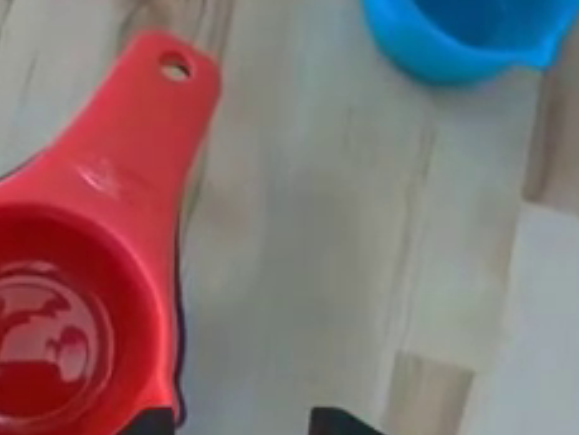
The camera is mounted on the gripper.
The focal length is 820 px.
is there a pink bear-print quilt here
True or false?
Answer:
false
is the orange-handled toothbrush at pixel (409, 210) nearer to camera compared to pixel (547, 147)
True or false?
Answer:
not found
